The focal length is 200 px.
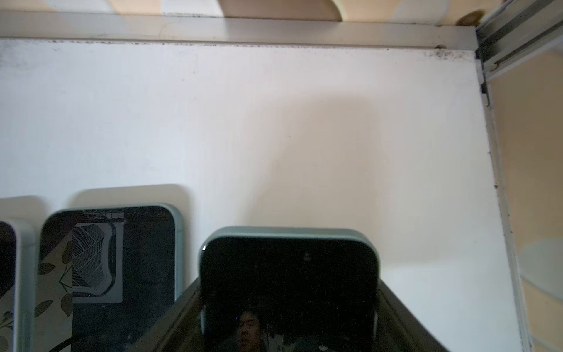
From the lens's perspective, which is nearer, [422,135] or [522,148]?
[422,135]

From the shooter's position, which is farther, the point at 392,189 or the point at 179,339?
the point at 392,189

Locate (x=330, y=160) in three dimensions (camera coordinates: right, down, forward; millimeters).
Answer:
(28, -6, 131)

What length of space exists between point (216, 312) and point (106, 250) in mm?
80

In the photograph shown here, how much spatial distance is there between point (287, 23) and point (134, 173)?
5.89 inches

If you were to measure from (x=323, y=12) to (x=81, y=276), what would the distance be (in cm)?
22.5

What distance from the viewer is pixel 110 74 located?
12.7 centimetres

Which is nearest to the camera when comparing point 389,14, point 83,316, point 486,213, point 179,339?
point 179,339

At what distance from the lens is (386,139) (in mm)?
136

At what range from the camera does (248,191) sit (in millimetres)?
124

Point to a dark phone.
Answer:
[290, 268]

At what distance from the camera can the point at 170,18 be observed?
0.151 metres

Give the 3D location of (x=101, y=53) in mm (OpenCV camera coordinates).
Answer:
(-123, -72, 129)

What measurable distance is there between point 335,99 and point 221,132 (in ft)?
0.262

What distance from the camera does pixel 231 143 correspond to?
0.127m

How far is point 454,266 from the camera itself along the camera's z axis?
0.128m

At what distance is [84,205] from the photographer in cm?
11.6

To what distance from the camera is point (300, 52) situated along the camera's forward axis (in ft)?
0.461
